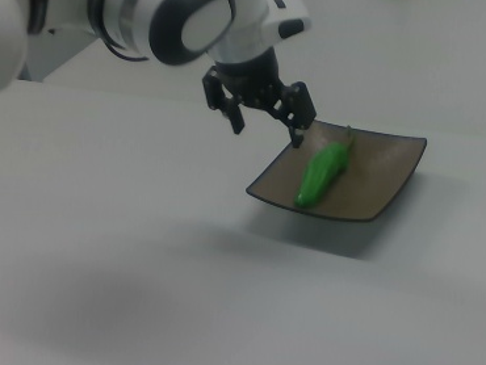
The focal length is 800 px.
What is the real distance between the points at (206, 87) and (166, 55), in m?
0.217
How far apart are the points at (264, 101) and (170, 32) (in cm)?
22.5
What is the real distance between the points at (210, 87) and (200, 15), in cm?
22.9
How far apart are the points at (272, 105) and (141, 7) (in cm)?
25.9
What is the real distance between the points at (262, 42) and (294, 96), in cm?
8.6
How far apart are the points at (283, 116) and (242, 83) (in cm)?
7.9
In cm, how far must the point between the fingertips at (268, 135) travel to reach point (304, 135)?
5.8
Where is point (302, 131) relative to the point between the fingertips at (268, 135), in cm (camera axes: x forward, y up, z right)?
-4.0, 0.4, 4.6
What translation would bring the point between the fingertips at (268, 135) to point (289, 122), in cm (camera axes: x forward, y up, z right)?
-6.5, 1.5, 2.9
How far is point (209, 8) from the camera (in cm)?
81.8
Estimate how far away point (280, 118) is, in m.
1.010
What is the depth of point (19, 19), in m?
0.671
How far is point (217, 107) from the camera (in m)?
1.065
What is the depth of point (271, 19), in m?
0.911
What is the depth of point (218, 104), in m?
1.064
